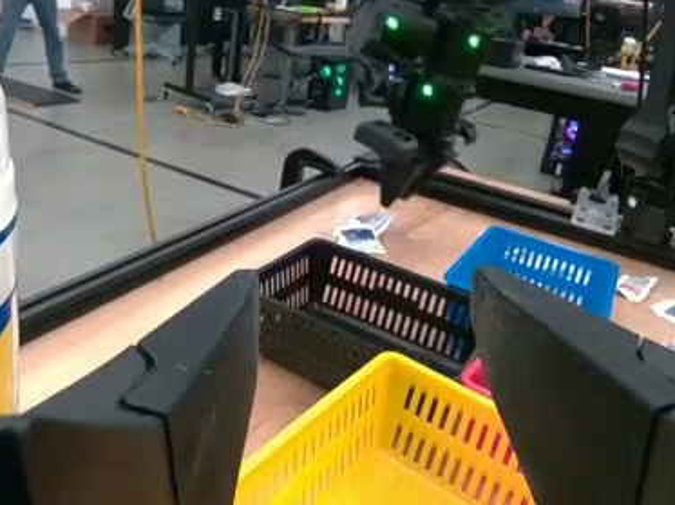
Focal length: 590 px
Operator: How far does the yellow tray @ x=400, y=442 sit to either side of the jaws in centimeters?
Robot: right: 4.1
Operator: Please tell me how far I should go up or down in the gripper's frame to center on the yellow tray. In centimeters, please.
Robot: down: 18.7
Operator: How far is the yellow tray from me, looking through this camera in centimeters?
Robot: 32.1
